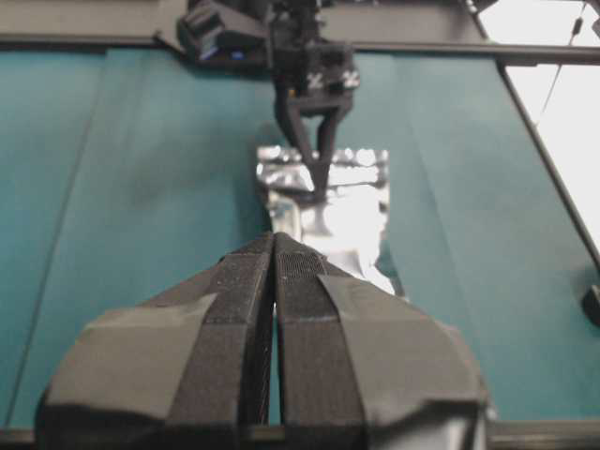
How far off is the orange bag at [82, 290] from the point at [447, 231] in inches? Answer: Orange bag not found
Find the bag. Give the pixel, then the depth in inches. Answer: [337, 202], 20.6 in
